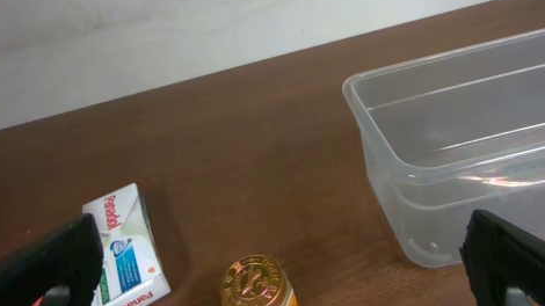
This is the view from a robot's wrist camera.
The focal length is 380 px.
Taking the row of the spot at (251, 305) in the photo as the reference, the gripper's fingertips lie above it.
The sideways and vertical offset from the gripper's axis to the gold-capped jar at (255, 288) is 0.02 metres left and 0.12 metres down.
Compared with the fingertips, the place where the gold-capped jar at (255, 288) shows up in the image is lower.
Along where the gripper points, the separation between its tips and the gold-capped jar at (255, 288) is 0.08 metres.
